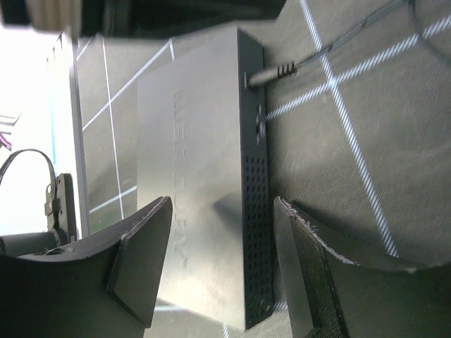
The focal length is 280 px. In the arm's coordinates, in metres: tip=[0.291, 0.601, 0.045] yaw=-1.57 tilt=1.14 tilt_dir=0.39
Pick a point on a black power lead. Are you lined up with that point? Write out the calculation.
Black power lead: at (270, 74)
Going straight down, the gripper lands at: (221, 201)
Error right in the picture ~ 0.027 m
Error up in the picture ~ 0.067 m
Picture right, in the arm's axes = (cos(yaw), sin(yaw)) = (cos(-1.57), sin(-1.57)) = (0.001, -1.000)
Picture up, in the arm's axes = (-sin(yaw), cos(yaw)) = (1.000, 0.001)
Move = error right * picture right + error up * picture up = 0.027 * (0.001, -1.000) + 0.067 * (1.000, 0.001) = (0.067, -0.027) m
Target = tip + move = (0.291, 0.601) + (0.067, -0.027) = (0.358, 0.574) m
Length of the move = sqrt(0.067**2 + (-0.027)**2) = 0.072 m
Lined up (within 0.02 m)? 0.072 >= 0.02, so no
